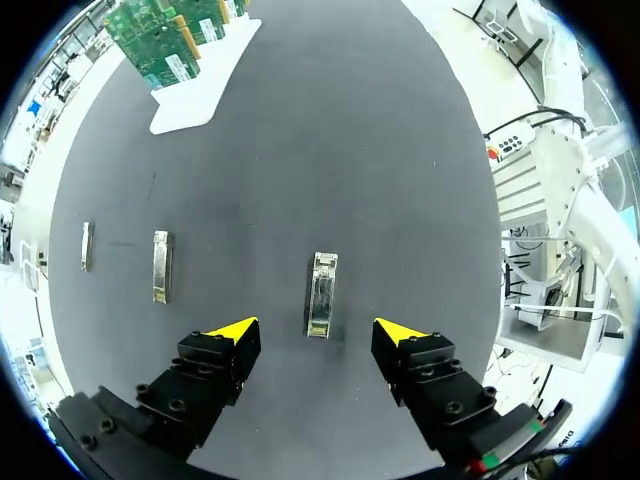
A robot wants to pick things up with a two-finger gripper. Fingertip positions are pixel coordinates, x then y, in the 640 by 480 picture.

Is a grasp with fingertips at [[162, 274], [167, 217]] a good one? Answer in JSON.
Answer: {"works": false, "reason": "finger_hits_object"}

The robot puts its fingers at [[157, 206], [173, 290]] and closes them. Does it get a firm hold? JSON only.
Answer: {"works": false, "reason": "slips"}

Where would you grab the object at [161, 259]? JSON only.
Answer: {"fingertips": [[142, 262], [187, 268]]}

